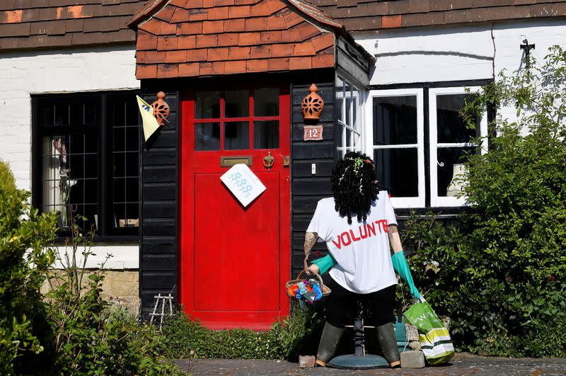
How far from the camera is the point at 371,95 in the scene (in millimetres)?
9875

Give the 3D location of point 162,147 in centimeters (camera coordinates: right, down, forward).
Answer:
(-127, -43, 898)

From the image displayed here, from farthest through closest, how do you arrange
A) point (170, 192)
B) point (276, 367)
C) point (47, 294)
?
1. point (170, 192)
2. point (276, 367)
3. point (47, 294)

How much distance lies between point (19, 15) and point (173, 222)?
3684 millimetres

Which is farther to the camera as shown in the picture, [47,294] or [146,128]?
[146,128]

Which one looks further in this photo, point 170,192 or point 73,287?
point 170,192

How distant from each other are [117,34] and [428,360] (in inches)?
216

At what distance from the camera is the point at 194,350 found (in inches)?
322

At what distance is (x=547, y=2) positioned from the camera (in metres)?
9.20

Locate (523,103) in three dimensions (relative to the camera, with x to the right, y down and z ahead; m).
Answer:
(2.60, -0.91, 9.20)

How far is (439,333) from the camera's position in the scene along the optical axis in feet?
23.9

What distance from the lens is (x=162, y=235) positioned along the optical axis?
8945mm

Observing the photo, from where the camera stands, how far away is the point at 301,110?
28.4 feet

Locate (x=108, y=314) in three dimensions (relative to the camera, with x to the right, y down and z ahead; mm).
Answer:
(-1312, 953, 6406)

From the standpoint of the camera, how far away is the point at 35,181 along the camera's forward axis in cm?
1038

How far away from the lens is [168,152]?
896cm

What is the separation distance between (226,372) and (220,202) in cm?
213

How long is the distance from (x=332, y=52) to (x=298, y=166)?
1.20 metres

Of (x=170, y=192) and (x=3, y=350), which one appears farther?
(x=170, y=192)

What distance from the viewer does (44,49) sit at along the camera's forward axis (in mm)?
10516

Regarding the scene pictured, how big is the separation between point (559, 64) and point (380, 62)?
1.98m

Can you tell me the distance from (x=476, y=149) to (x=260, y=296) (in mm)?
2886

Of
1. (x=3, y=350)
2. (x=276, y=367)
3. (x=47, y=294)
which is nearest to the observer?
(x=3, y=350)
